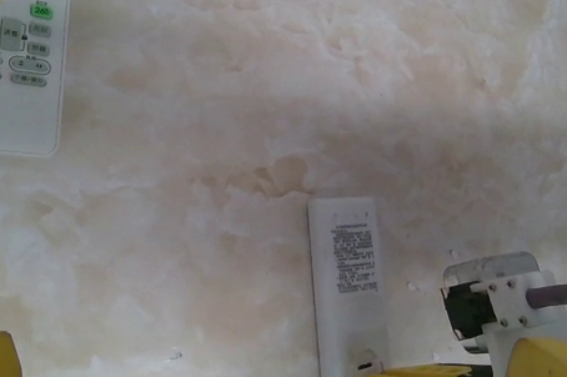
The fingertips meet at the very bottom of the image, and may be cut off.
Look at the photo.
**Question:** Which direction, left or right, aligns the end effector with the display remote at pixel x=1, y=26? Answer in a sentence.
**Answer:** With the gripper as reference, the display remote at pixel x=1, y=26 sits to the left.

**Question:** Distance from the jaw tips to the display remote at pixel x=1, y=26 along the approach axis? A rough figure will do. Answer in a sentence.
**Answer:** Ignoring sideways offset, the display remote at pixel x=1, y=26 is ahead of the fingertips along the approach axis by 0.18 m.

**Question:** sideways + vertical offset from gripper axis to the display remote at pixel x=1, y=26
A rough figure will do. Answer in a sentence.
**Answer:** Aligning the claw with the display remote at pixel x=1, y=26 in the gripper's own frame takes 0.13 m left and 0.03 m up.

